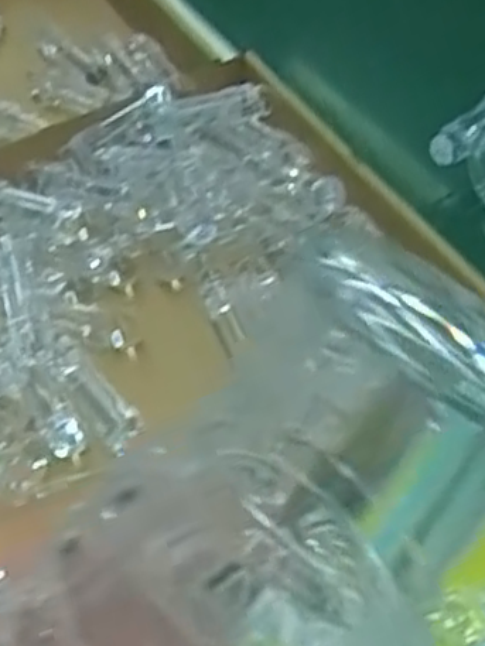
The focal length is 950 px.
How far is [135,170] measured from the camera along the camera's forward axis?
1.838ft

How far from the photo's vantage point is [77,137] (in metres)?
0.58

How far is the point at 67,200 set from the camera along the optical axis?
1.844 ft

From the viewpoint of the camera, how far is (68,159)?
1.896ft

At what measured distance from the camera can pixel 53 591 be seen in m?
0.18

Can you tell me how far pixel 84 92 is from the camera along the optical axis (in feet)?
2.14

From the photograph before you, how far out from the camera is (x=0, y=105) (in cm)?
63.8

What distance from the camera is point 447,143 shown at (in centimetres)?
58.8

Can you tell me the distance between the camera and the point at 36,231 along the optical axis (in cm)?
56.2

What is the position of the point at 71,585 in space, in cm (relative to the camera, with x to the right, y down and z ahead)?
(-3.2, 4.9, 18.4)
